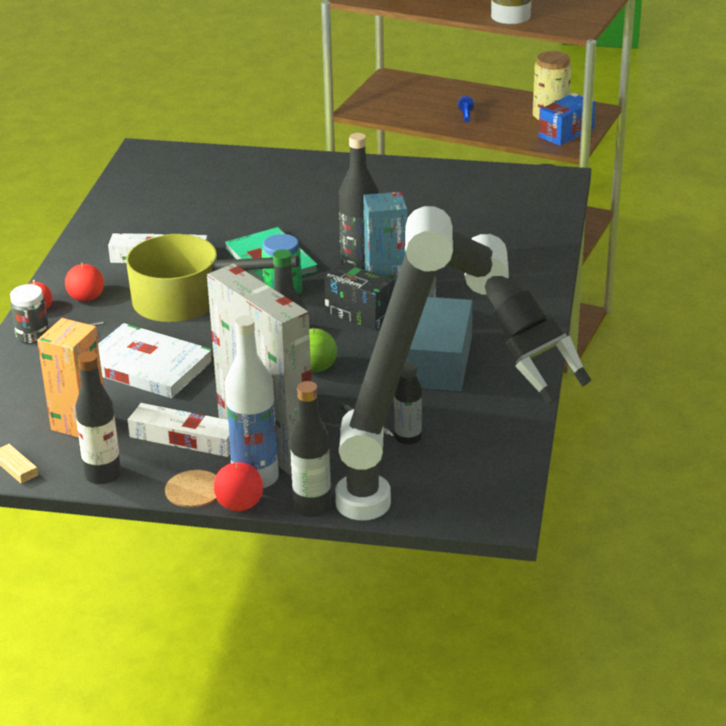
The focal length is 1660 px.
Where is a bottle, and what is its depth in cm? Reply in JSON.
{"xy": [96, 425], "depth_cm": 265.8}
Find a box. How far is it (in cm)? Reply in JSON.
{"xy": [180, 429], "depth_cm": 278.2}
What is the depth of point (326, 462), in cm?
260.0
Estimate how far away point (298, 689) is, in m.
3.221
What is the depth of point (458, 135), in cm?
389.2
